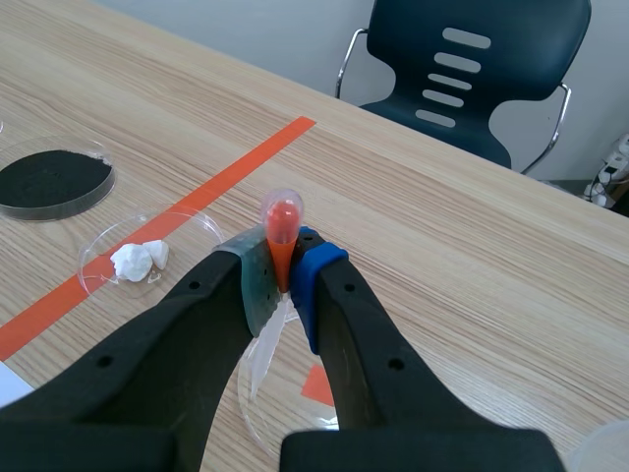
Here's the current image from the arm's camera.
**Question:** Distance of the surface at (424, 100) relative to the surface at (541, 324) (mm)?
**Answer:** 823mm

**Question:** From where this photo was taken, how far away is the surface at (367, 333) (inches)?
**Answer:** 2.8in

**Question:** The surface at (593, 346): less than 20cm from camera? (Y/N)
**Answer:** N

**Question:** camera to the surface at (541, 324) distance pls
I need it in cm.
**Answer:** 26.6cm

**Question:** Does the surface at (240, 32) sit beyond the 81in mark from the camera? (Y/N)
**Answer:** N

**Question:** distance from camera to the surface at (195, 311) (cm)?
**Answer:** 7.8cm

